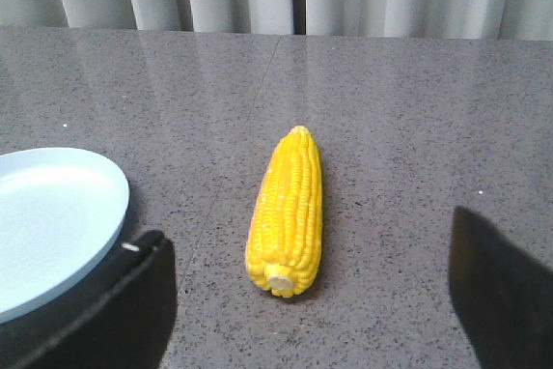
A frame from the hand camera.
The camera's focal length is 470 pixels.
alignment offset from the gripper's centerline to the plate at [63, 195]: Left: 21.4 centimetres and down: 12.6 centimetres.
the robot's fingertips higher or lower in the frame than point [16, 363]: Higher.
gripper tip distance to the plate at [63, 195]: 36.5 centimetres.
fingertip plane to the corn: 16.5 centimetres.
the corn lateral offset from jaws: Left: 1.8 centimetres.
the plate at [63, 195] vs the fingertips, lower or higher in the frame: Higher.
